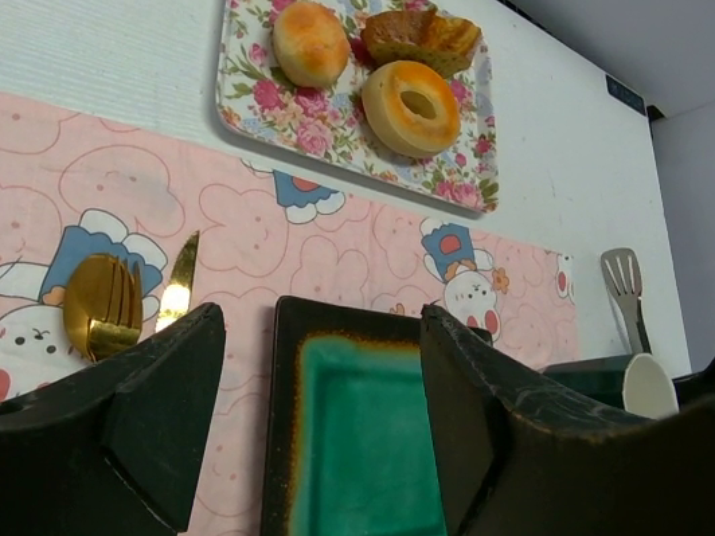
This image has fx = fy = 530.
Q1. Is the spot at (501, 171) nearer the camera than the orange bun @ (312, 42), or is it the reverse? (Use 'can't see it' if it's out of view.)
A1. orange bun @ (312, 42)

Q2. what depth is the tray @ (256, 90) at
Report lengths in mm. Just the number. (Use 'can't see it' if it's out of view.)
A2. 398

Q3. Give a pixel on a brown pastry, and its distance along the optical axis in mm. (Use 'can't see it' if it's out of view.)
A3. (422, 36), 436mm

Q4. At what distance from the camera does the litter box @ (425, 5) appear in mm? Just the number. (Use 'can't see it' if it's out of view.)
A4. can't see it

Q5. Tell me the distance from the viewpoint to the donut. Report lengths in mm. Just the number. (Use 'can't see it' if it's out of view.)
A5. 462

